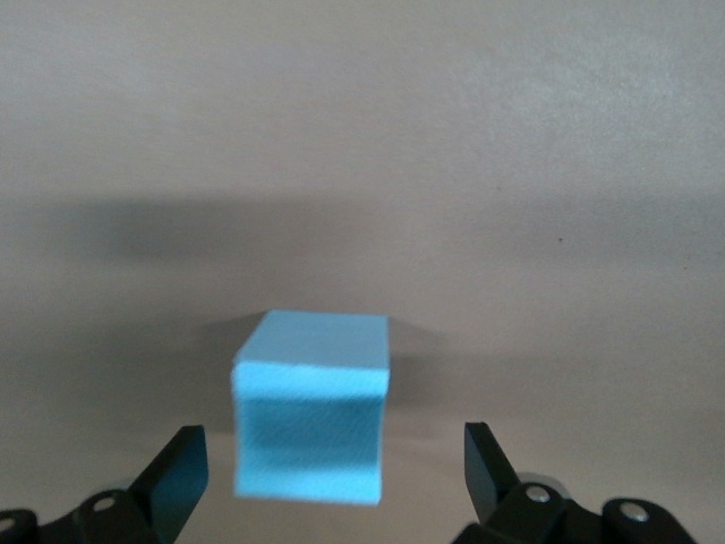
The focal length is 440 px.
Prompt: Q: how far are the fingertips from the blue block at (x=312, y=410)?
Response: about 0.7 in

